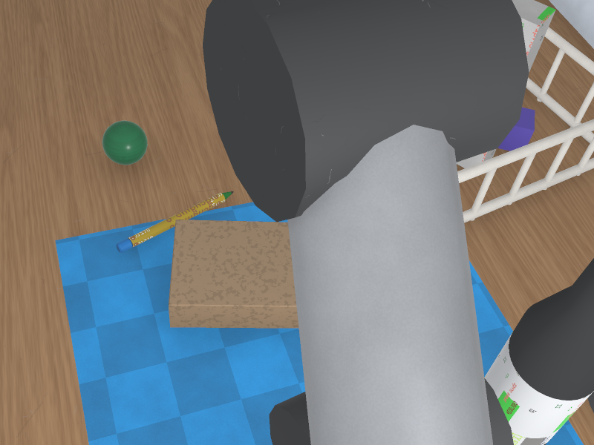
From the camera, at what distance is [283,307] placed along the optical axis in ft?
1.814

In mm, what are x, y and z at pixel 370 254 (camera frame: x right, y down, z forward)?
(26, 11, 246)

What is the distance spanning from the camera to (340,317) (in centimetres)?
24.9

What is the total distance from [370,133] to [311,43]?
3.7cm

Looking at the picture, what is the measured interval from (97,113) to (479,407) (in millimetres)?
579

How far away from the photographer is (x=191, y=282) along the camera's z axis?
1.833 feet

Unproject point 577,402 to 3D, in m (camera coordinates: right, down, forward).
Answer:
(0.175, 0.113, 0.434)

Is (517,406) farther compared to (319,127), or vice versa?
(517,406)

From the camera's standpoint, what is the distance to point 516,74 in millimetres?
266

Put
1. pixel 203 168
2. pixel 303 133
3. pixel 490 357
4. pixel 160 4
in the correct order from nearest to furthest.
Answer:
pixel 303 133 < pixel 490 357 < pixel 203 168 < pixel 160 4

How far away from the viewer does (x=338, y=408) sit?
249 mm

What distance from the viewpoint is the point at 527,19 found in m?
0.589

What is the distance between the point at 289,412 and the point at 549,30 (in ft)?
1.935

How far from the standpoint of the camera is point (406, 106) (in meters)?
0.247

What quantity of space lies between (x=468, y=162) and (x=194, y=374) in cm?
36.0

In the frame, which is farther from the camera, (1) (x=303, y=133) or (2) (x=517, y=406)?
(2) (x=517, y=406)

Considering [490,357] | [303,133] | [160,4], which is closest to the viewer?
[303,133]

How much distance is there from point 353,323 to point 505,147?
0.555 m

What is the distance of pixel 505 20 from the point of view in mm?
261

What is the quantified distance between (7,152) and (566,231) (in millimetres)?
555

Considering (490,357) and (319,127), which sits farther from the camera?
(490,357)

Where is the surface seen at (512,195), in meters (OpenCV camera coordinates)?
(0.214, -0.027, 0.686)

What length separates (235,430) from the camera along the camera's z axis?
1.693 ft
